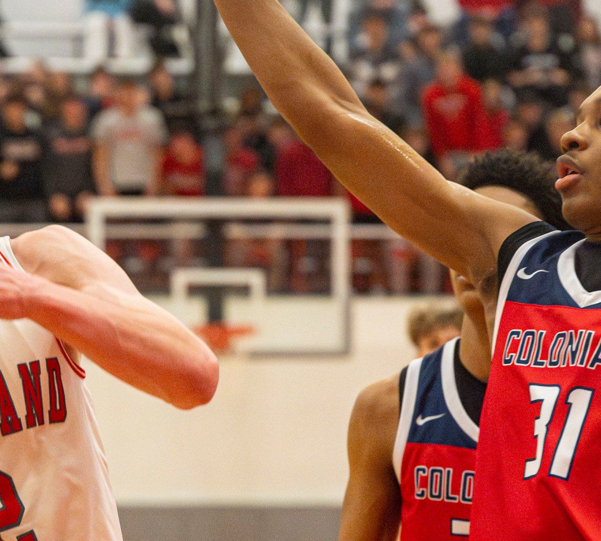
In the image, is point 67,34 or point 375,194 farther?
point 67,34

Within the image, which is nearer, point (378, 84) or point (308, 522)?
point (308, 522)

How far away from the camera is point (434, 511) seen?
2.71m

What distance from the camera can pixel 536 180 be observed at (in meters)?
2.94

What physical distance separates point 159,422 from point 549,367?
5.46 metres

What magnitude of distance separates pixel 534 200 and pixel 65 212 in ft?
22.2

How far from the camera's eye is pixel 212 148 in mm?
9473

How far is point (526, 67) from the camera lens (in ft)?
37.5

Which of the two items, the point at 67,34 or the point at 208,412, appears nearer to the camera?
the point at 208,412

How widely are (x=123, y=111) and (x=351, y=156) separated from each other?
7.77 meters

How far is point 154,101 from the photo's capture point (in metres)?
10.6

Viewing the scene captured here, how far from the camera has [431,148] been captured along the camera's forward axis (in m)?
10.1

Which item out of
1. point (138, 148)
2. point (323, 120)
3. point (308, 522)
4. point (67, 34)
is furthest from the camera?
point (67, 34)

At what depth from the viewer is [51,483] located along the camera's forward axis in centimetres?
229

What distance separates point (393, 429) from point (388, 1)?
10063mm

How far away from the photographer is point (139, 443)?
722 centimetres

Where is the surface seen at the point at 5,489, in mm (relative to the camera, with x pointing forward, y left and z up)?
(2257, 526, -390)

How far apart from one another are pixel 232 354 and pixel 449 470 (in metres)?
5.58

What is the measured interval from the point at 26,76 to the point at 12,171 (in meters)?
2.04

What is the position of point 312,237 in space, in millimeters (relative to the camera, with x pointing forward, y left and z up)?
(8543, -79, 220)

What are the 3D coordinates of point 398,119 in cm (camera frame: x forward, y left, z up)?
(1012, -78, 120)

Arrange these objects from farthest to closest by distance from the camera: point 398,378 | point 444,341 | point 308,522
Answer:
point 308,522
point 444,341
point 398,378

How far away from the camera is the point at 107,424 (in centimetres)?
738
